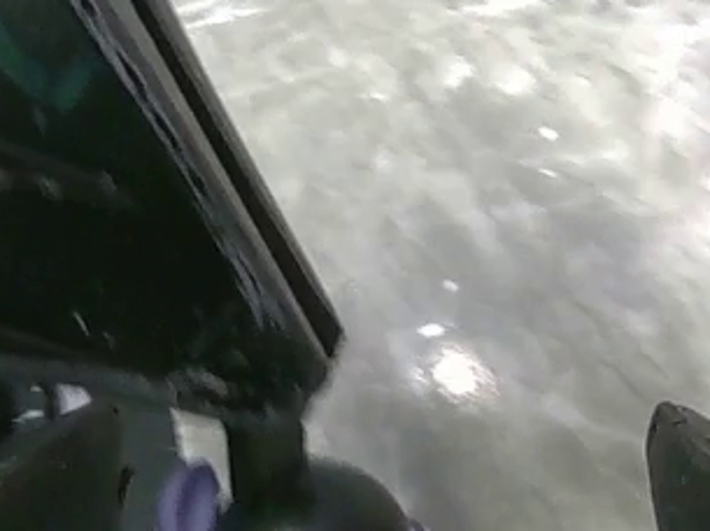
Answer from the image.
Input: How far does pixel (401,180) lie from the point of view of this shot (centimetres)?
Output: 23.8 centimetres
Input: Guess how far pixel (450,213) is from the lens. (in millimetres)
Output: 226 millimetres
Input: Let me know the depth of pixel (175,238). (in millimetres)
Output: 108 millimetres
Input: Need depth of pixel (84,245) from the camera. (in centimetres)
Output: 10.7 centimetres
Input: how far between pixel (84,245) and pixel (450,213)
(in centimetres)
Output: 13.2 centimetres
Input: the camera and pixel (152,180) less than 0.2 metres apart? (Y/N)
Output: Y
